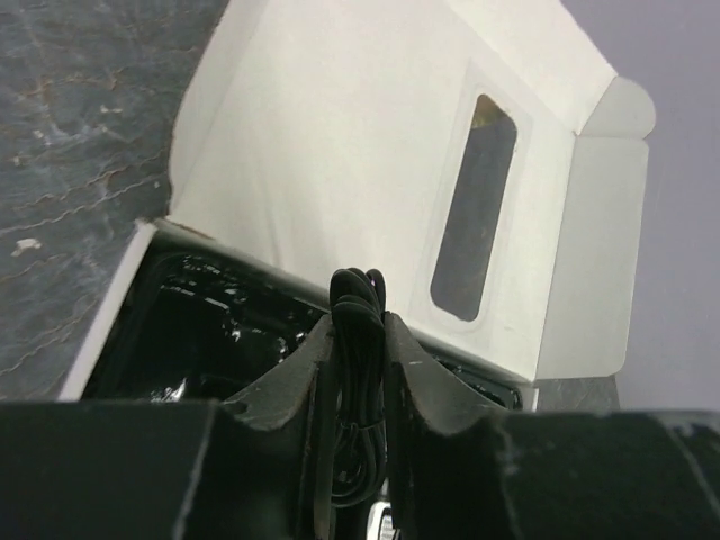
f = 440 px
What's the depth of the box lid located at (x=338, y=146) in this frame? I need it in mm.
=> roughly 224 mm
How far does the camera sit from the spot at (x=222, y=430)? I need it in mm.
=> roughly 40 mm
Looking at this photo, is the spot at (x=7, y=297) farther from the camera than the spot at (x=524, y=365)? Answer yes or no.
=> no
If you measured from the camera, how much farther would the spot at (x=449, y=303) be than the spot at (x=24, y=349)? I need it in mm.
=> roughly 71 mm
